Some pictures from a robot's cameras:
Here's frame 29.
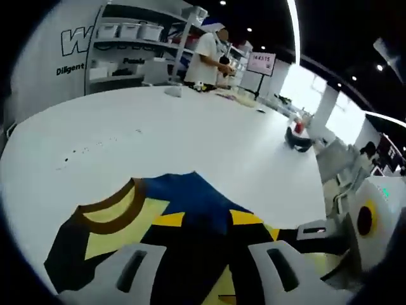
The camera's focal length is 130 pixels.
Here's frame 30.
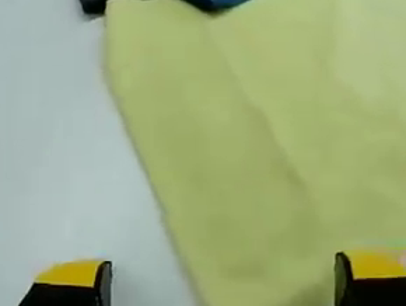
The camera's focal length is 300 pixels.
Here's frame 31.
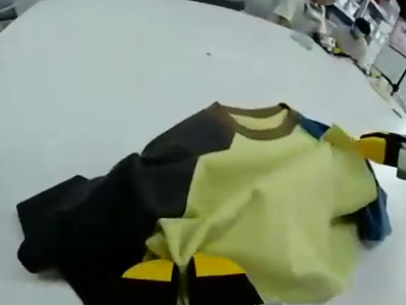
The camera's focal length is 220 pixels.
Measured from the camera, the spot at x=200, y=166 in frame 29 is 12.0 in away.
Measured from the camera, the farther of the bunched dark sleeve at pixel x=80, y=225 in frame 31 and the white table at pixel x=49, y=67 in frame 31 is the white table.
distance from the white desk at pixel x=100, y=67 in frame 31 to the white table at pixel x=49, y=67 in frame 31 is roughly 3.3 in
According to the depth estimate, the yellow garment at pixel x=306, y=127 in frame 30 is 6.8 in from the camera.
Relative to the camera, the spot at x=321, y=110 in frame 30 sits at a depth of 7.1 in.
